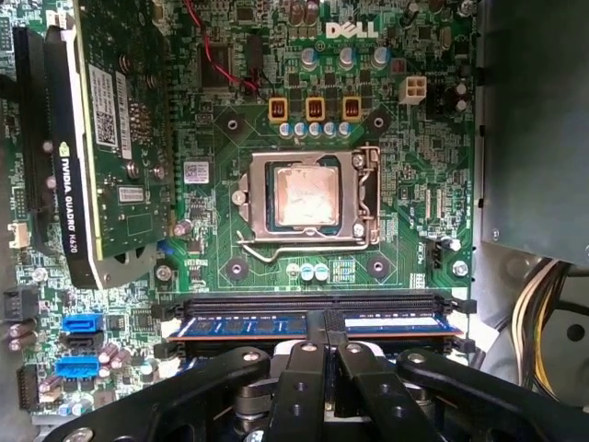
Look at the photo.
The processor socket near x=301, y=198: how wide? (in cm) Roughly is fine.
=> about 5cm
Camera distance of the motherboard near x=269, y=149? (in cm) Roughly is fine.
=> about 19cm
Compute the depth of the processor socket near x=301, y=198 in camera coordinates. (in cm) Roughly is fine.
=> about 19cm
